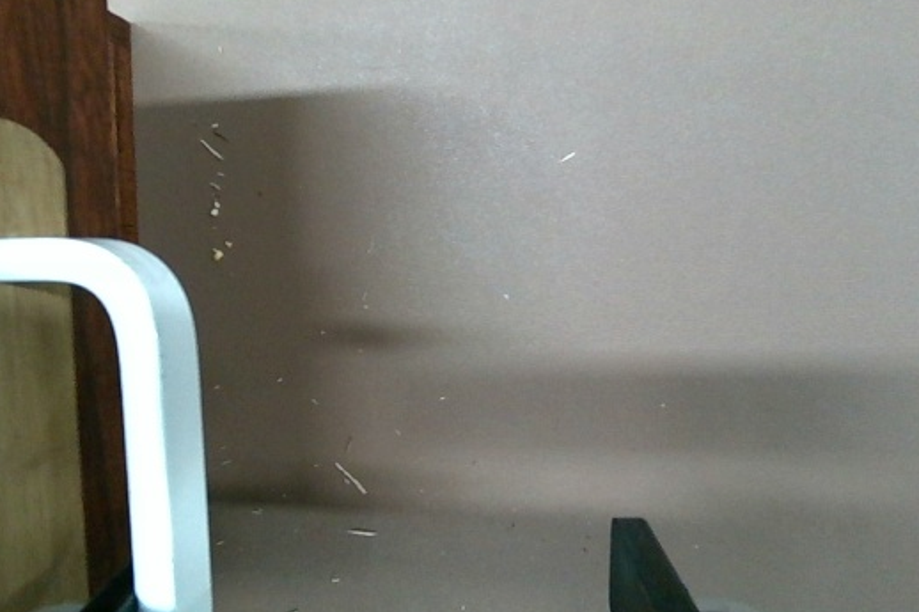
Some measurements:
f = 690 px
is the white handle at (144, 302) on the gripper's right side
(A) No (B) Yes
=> (A)
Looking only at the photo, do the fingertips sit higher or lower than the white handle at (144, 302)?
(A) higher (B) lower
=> (B)
